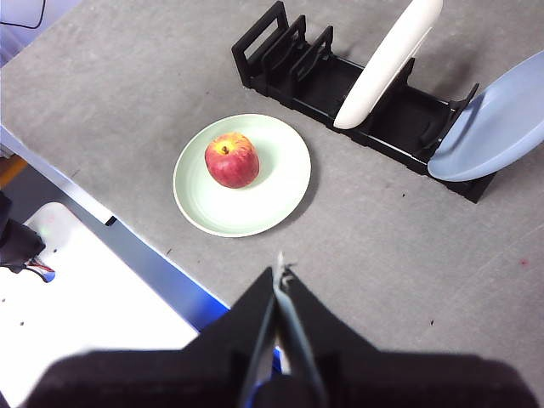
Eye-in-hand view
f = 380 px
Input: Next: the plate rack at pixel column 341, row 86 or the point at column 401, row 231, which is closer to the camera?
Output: The point at column 401, row 231, by the look of it.
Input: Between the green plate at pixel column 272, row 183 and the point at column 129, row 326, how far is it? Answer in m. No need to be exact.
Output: Close to 0.27 metres.
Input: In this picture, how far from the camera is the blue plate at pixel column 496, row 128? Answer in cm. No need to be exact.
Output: Maybe 47 centimetres.
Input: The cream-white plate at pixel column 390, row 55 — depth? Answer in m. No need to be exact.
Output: It's 0.39 metres away.
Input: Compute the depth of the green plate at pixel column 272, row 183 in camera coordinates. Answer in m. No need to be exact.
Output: Its depth is about 0.55 metres.
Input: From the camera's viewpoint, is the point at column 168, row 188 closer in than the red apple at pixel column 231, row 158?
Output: no
